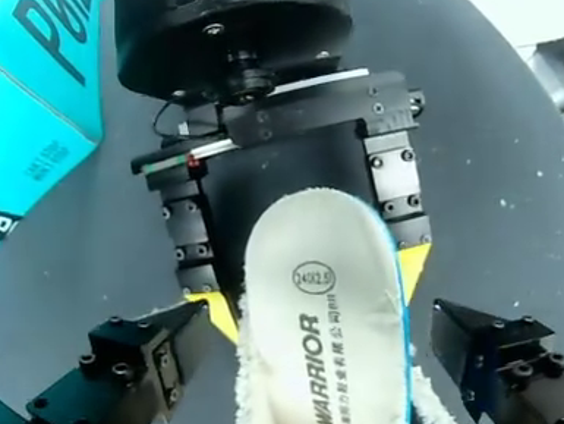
In terms of distance to the camera, which is greater: pixel column 220, row 141 or pixel column 554, row 69? -> pixel column 554, row 69
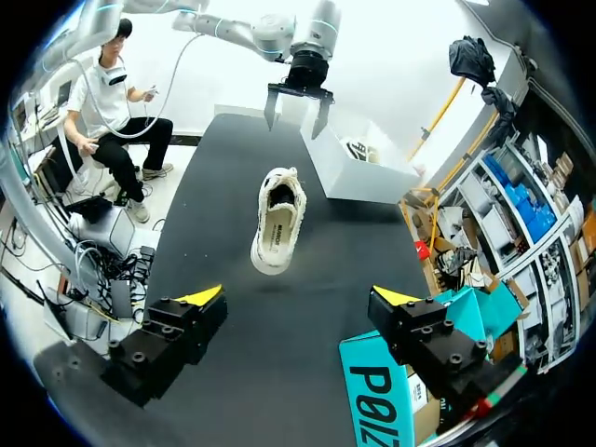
In terms of distance to the camera, which is greater: pixel column 364, row 274 or pixel column 337, row 74? -> pixel column 337, row 74
